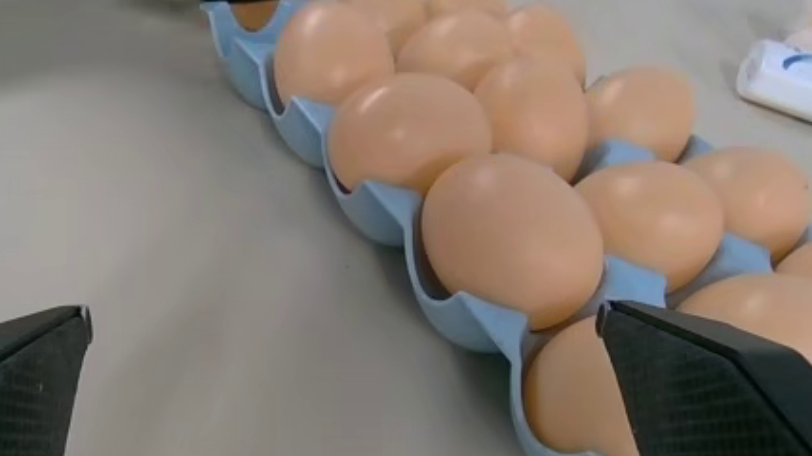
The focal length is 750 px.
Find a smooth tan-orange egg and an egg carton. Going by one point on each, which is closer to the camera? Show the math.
Smooth tan-orange egg: pixel (508, 230), depth ≈ 18.9 cm
Egg carton: pixel (383, 211), depth ≈ 21.4 cm
Depths: 18.9 < 21.4
Closer to the camera: smooth tan-orange egg
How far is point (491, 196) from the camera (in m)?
0.19
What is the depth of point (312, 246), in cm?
24.4
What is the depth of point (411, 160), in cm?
21.4
